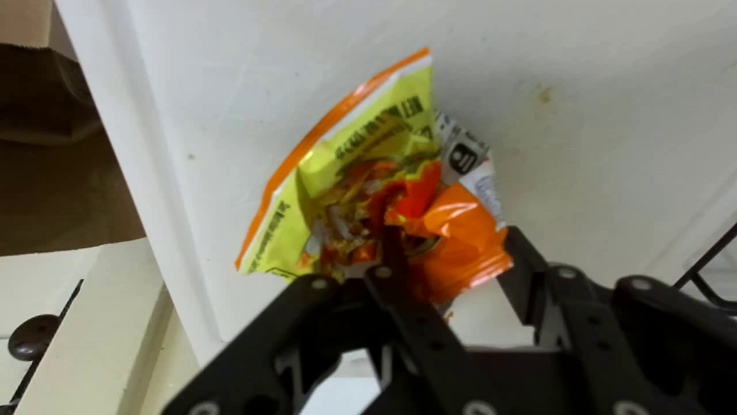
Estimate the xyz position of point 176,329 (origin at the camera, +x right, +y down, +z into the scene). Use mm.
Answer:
(-207, 128, 449)

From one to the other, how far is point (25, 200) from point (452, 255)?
46.4 centimetres

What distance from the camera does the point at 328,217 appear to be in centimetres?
14.2

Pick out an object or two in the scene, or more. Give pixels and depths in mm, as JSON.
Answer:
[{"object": "bag", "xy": [64, 196], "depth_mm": 443}, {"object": "yellow packet", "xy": [368, 139], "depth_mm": 123}]

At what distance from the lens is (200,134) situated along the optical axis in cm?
16.0

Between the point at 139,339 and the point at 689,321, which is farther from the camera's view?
the point at 139,339

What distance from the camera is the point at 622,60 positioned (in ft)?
0.486

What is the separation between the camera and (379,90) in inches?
4.48

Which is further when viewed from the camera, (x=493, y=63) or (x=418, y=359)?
(x=493, y=63)

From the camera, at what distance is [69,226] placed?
0.429 m

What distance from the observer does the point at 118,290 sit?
0.462m

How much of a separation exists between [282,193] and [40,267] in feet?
2.288

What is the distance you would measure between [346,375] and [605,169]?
239mm

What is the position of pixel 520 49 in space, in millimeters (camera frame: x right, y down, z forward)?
(50, -54, 143)

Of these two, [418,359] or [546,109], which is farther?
[546,109]

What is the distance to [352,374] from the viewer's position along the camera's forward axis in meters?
0.329

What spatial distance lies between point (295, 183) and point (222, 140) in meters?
0.055

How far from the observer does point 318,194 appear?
0.441 ft
